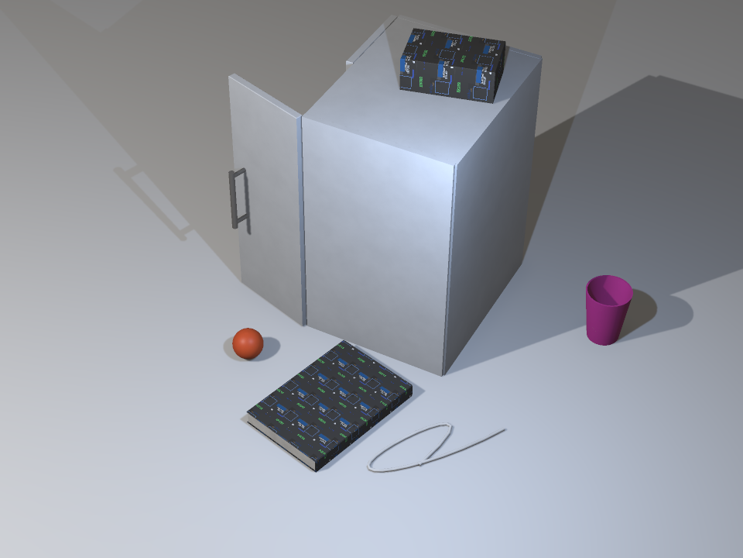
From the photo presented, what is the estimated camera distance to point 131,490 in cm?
253.0

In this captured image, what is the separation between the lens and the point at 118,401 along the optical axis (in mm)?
2680

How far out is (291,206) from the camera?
264.9 centimetres

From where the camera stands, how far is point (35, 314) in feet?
9.34

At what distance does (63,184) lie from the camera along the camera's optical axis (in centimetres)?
313.7

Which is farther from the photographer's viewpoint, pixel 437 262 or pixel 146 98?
pixel 146 98

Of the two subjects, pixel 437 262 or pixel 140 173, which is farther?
pixel 140 173

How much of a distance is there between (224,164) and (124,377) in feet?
2.10

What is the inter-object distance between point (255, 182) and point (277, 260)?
15.9 centimetres

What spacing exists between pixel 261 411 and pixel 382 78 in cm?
61.1

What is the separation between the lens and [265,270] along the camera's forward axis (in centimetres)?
282.3

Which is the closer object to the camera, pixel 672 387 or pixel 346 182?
pixel 346 182

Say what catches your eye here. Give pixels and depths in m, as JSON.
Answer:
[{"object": "cup", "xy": [606, 308], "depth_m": 2.718}]

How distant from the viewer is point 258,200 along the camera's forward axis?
8.922 ft

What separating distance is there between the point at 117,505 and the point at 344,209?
0.62m

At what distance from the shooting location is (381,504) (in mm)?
2513

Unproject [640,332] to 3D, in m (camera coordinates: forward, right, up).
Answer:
(2.823, 0.501, -0.100)

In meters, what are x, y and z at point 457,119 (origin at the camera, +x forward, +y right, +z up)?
(2.507, 0.141, 0.263)
